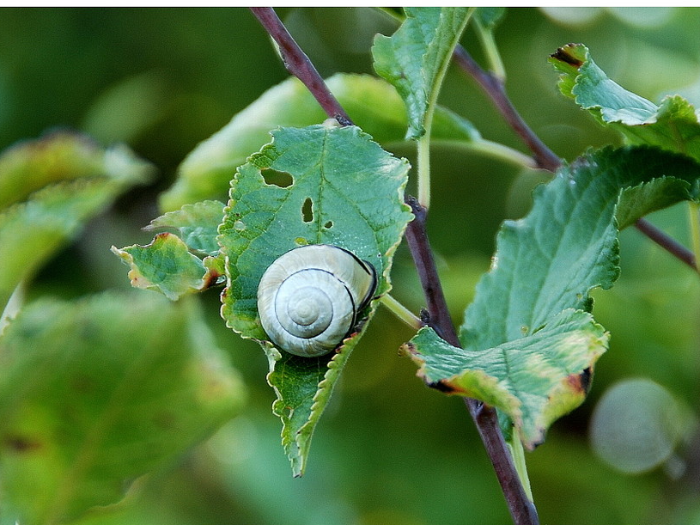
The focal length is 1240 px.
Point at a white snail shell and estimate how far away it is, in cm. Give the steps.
Location: (313, 298)
Opposite edges: (268, 336), (361, 259)
Size in pixels = √((361 − 268)² + (336 − 259)²) = 121 px
Actual size ≈ 2.1 cm
Distance from the camera = focal length × actual size ÷ size in pixels = 1240 × 2.1 ÷ 121 = 21.5 cm
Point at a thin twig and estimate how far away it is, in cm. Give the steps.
Location: (427, 278)
Opposite edges: (268, 8), (534, 523)
Size in pixels = √((534 − 268)² + (523 − 8)²) = 580 px
Actual size ≈ 9.6 cm
Distance from the camera = focal length × actual size ÷ size in pixels = 1240 × 9.6 ÷ 580 = 20.5 cm
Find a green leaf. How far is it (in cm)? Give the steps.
Location: (287, 223)
Opposite edges: (295, 473), (328, 128)
Size in pixels = √((328 − 295)² + (473 − 128)²) = 347 px
Actual size ≈ 5.8 cm
Distance from the camera = focal length × actual size ÷ size in pixels = 1240 × 5.8 ÷ 347 = 20.7 cm
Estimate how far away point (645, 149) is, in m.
0.236
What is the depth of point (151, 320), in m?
0.237
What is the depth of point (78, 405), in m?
0.242
